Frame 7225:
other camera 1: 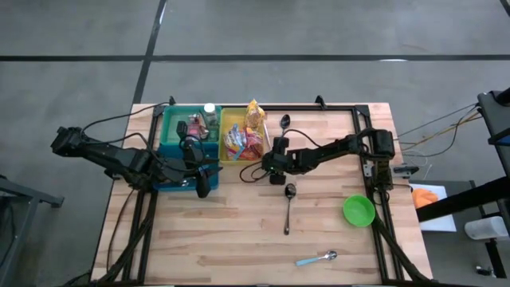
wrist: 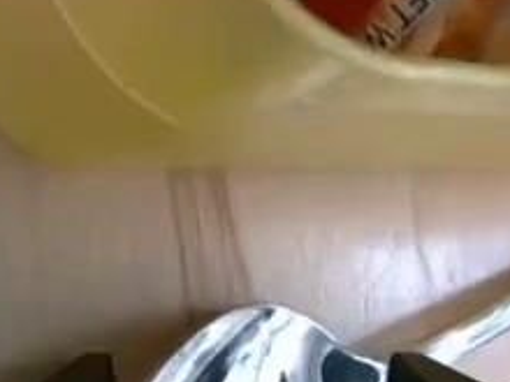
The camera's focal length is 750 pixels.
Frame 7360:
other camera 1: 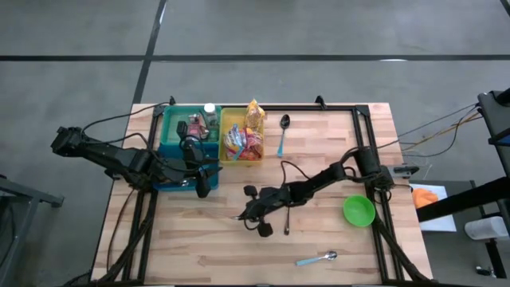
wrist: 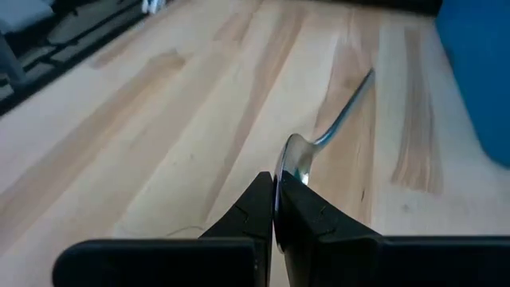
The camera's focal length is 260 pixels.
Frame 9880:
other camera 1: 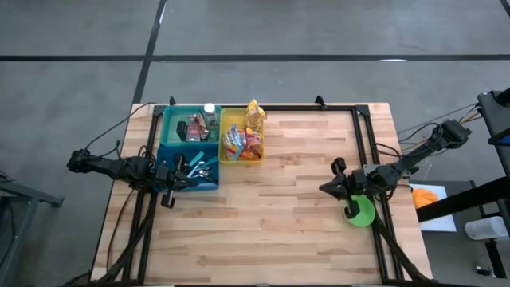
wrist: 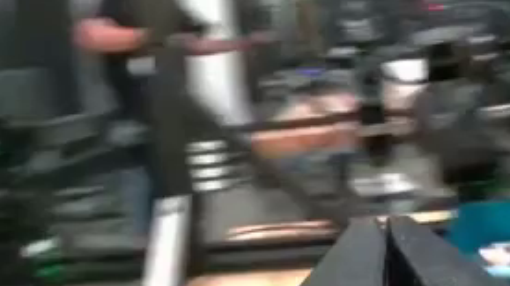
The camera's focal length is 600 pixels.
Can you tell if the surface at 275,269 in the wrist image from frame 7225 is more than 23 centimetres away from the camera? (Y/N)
N
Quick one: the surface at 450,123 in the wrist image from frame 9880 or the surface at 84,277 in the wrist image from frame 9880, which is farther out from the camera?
the surface at 84,277 in the wrist image from frame 9880
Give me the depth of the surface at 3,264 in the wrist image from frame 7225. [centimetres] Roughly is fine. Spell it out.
nine centimetres
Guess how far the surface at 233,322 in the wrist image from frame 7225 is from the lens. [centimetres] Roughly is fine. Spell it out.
ten centimetres
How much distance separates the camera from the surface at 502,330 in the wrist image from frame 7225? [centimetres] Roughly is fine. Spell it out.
fourteen centimetres
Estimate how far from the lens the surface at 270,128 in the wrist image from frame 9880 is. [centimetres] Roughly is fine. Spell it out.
one hundred eighty-nine centimetres
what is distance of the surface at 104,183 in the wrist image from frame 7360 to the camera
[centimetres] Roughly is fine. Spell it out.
sixteen centimetres
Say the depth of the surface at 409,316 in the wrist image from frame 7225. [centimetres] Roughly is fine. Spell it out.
thirteen centimetres
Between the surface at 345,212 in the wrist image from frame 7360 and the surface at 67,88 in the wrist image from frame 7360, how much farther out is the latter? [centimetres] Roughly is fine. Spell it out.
eight centimetres
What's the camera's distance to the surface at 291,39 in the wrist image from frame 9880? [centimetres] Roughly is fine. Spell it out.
three hundred sixty-one centimetres
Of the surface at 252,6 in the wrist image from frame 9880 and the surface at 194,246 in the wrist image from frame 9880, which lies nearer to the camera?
the surface at 194,246 in the wrist image from frame 9880
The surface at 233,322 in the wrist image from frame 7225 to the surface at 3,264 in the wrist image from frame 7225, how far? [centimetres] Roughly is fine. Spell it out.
three centimetres
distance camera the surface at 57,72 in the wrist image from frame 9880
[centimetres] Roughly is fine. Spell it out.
three hundred eighty-six centimetres
